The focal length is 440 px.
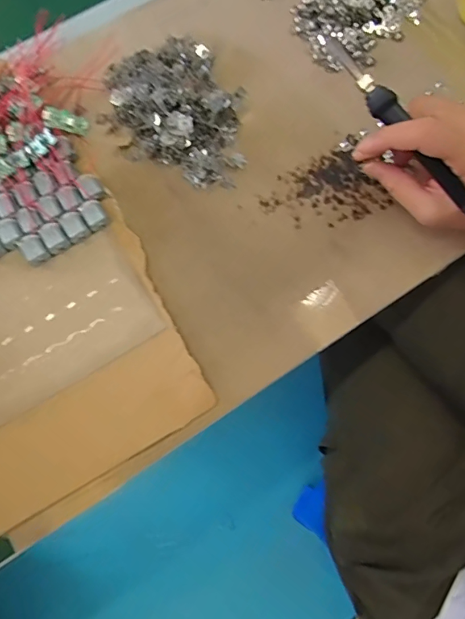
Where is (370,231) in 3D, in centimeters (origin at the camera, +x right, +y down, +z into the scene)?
(12.5, -7.2, 38.7)

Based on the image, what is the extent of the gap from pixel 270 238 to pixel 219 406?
0.152 m

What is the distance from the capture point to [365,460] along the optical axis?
1.632ft

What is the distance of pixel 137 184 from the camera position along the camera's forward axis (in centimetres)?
40.4

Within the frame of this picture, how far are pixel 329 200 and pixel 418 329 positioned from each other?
0.177 m

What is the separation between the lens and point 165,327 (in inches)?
14.63

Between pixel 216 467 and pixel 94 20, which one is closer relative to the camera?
pixel 94 20

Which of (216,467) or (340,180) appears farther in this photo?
(216,467)

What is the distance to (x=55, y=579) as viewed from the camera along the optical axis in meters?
1.058

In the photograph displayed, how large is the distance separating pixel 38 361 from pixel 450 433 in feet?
1.342

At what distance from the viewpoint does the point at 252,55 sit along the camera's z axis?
42.9cm

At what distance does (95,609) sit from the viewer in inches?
41.82

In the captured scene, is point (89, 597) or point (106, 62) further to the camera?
point (89, 597)

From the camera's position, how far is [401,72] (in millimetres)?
411

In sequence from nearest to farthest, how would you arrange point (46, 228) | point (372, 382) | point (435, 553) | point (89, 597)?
point (46, 228), point (435, 553), point (372, 382), point (89, 597)

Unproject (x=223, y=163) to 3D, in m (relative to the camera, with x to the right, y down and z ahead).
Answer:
(-0.008, -0.138, 0.401)

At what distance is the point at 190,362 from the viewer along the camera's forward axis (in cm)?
36.5

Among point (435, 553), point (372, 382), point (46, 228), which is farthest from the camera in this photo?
point (372, 382)

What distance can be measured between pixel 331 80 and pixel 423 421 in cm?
37.3

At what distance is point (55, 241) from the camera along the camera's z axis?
0.379m

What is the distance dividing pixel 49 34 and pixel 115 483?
432mm

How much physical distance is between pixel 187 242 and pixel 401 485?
33.1cm

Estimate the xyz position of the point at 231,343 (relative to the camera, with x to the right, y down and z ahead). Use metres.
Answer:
(0.000, 0.027, 0.374)
